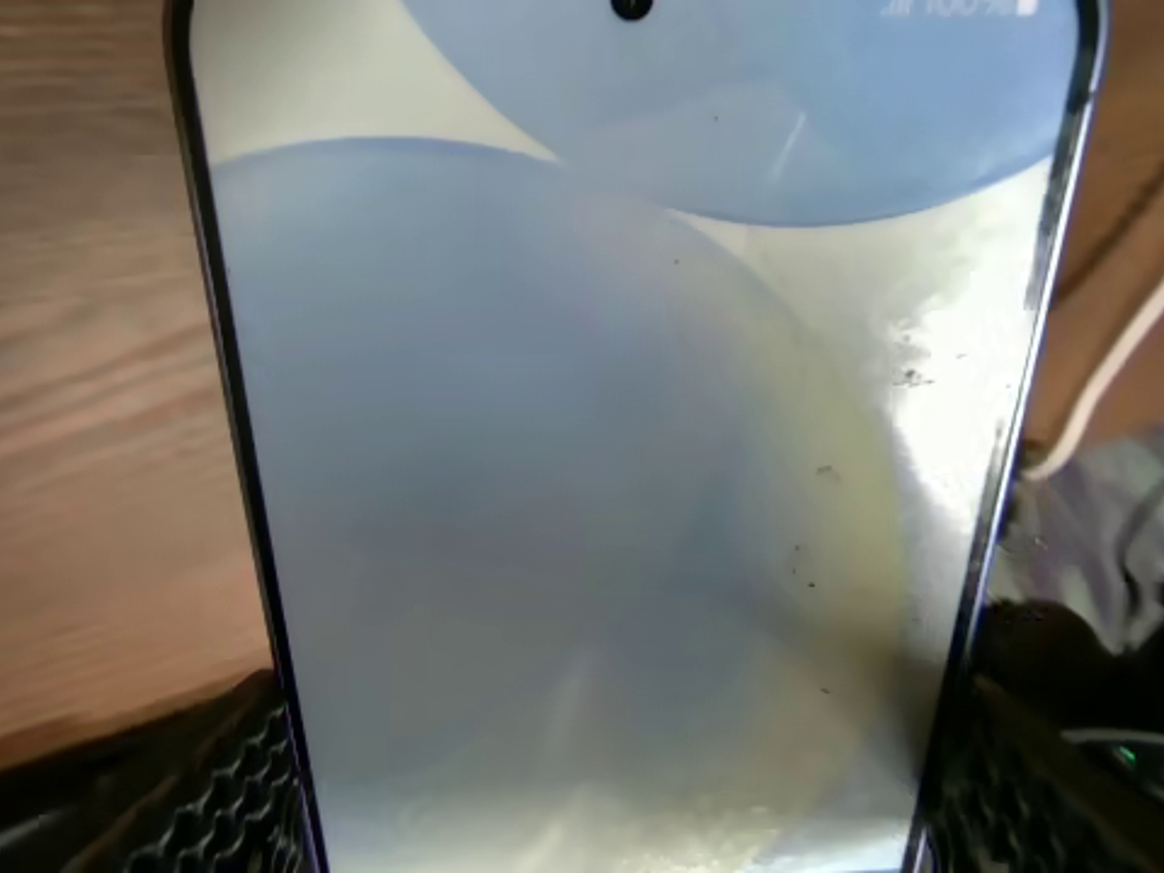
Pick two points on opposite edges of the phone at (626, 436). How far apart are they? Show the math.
True span: about 8.0 cm
Edge pixels: (236, 436), (1014, 436)
Span in pixels = 1014 - 236 = 778 px
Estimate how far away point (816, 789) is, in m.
0.095
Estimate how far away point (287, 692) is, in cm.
9.2
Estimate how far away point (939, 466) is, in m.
0.081
